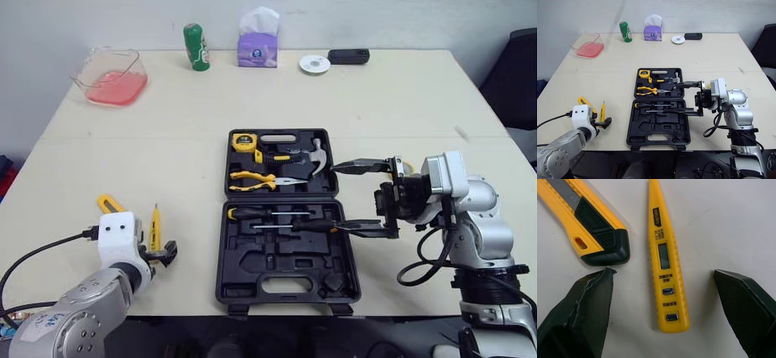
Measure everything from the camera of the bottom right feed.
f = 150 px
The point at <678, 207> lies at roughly 11.6 centimeters from the camera.
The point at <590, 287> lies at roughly 6.7 centimeters from the camera.
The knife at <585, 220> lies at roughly 10.0 centimeters from the camera.
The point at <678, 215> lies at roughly 11.5 centimeters from the camera.
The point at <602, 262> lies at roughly 9.9 centimeters from the camera.
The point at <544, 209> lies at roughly 12.1 centimeters from the camera.
